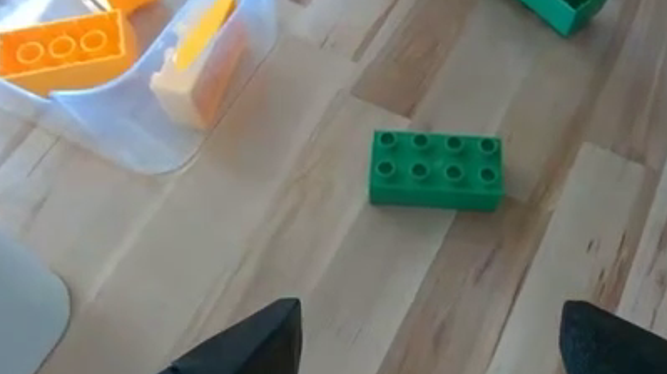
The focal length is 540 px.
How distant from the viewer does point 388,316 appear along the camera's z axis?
249 millimetres

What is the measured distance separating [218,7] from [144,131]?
0.07m

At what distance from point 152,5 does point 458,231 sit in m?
0.23

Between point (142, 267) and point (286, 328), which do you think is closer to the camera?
point (286, 328)

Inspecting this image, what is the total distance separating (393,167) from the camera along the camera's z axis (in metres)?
0.26

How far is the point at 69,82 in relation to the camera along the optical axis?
1.002 ft

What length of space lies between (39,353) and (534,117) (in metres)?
0.27

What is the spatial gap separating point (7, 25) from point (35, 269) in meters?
0.18

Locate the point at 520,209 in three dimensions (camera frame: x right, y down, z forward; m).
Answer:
(0.096, 0.011, 0.268)

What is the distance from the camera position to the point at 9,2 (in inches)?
13.96

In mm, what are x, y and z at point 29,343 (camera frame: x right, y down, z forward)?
(-127, 66, 236)

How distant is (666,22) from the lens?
12.39 inches

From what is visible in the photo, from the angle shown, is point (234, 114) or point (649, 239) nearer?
point (649, 239)

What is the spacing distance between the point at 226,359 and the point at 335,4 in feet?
0.97

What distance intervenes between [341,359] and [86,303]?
12.5 centimetres

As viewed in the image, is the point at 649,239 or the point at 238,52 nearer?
the point at 649,239

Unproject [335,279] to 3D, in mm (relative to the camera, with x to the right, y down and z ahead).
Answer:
(1, 45, 260)

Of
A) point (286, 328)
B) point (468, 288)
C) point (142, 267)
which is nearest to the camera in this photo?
point (286, 328)

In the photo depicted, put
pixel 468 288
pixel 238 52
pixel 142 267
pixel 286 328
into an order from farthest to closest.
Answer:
1. pixel 238 52
2. pixel 142 267
3. pixel 468 288
4. pixel 286 328

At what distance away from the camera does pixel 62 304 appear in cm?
25.6

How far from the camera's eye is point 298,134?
300 mm

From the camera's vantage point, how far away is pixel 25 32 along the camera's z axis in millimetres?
310

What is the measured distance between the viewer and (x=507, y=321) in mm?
242
